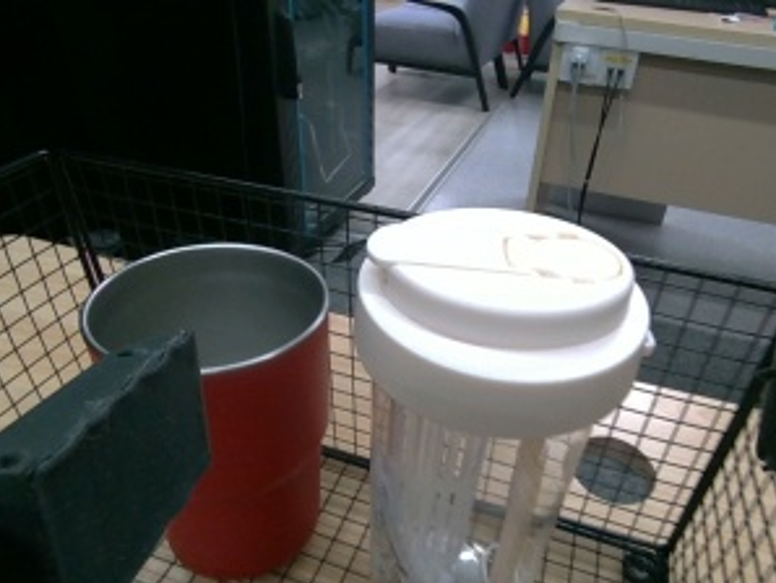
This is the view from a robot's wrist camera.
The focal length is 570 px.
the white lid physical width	0.078 m
